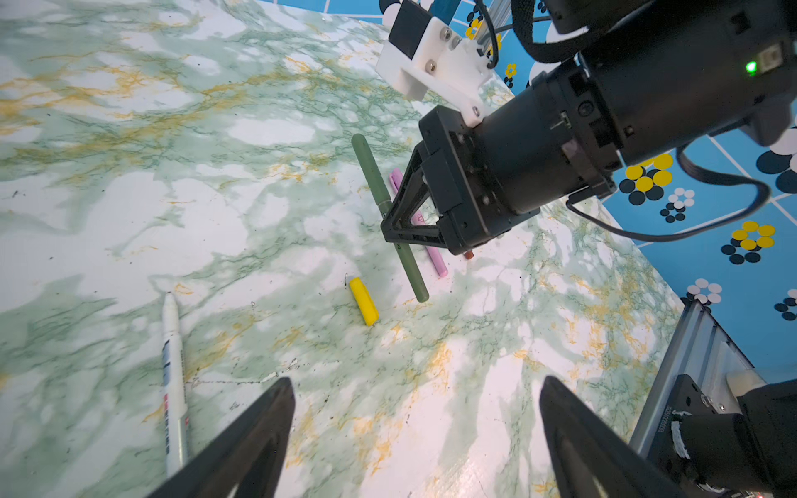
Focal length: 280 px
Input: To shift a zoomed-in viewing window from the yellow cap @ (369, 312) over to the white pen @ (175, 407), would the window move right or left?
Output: Left
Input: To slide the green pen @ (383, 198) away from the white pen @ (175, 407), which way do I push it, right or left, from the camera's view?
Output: Right
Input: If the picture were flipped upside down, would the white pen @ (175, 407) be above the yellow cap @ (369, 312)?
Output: Yes
